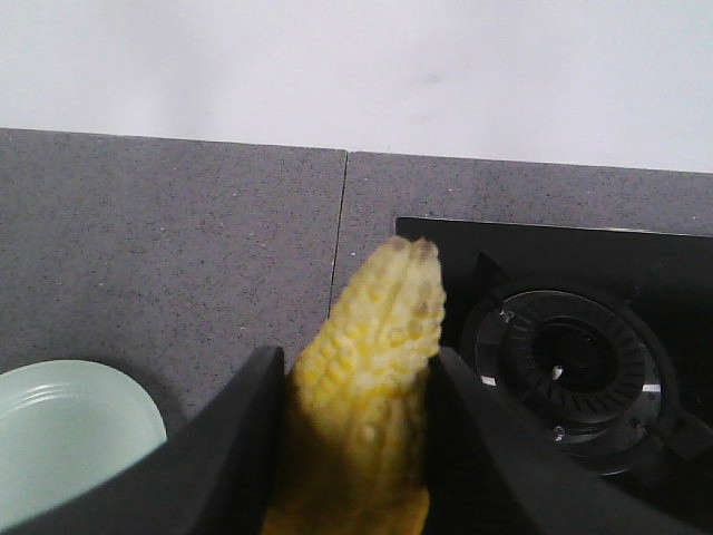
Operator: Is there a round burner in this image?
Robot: Yes
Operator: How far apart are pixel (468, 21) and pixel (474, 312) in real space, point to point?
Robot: 10.8 inches
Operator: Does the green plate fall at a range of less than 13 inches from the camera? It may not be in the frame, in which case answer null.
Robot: No
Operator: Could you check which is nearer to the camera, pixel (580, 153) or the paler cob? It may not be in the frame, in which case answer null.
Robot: The paler cob
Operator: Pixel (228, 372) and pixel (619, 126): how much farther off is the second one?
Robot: 5.2 inches
